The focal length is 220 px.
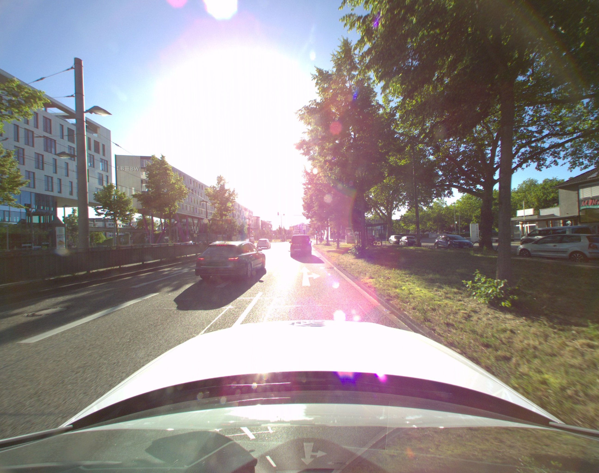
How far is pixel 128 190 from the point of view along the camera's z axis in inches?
2655

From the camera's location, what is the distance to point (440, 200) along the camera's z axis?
33.8m

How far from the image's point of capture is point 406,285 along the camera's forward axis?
6.27 metres

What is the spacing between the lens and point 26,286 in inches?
254

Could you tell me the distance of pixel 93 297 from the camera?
6193mm

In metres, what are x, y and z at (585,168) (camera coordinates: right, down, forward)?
(21.46, -5.06, 17.10)

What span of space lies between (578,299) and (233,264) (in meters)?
8.20

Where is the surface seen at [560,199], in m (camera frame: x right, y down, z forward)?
(30.41, -4.14, 26.54)

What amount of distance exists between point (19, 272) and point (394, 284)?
1067 cm

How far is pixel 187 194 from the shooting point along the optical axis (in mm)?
15161

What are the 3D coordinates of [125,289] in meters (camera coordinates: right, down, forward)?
(-5.66, 1.72, 7.13)

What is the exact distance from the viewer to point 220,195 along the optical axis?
22780mm

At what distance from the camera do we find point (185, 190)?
49.4ft

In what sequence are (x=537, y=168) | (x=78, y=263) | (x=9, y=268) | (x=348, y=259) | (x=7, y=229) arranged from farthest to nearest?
(x=7, y=229), (x=537, y=168), (x=348, y=259), (x=78, y=263), (x=9, y=268)

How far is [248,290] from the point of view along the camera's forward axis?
22.4ft

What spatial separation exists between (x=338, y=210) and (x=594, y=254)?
15.2 m

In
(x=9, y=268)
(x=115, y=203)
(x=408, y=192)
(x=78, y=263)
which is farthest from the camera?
(x=408, y=192)

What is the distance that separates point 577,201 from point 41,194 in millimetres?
77018

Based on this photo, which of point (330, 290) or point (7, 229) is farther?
point (7, 229)

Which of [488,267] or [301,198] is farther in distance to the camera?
[301,198]

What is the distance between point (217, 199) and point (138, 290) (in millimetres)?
17378

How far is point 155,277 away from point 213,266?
4272 mm
